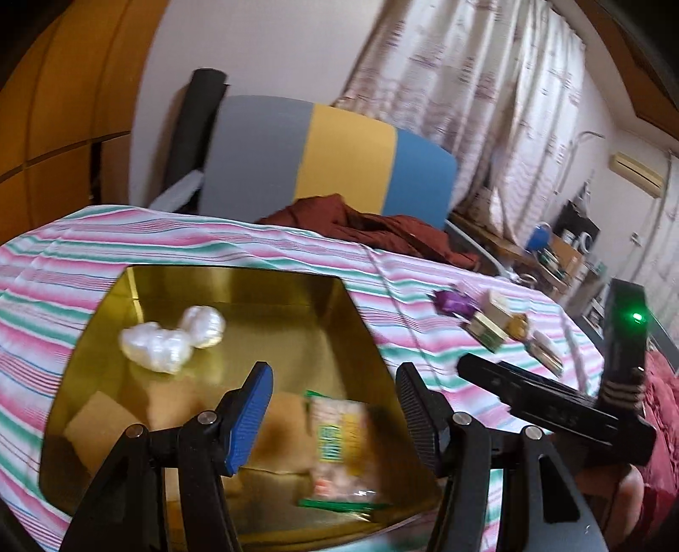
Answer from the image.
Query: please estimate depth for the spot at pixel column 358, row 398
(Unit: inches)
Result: It's 9.6 inches away.
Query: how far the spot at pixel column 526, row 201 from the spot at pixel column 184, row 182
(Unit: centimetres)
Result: It's about 196.3 centimetres.
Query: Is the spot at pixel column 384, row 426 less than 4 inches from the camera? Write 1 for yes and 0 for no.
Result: 0
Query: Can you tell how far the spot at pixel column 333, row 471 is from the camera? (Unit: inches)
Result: About 5.9 inches from the camera.
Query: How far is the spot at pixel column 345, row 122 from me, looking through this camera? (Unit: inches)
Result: I'd say 34.7 inches.
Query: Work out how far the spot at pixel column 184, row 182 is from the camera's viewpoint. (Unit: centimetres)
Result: Close to 70.2 centimetres.
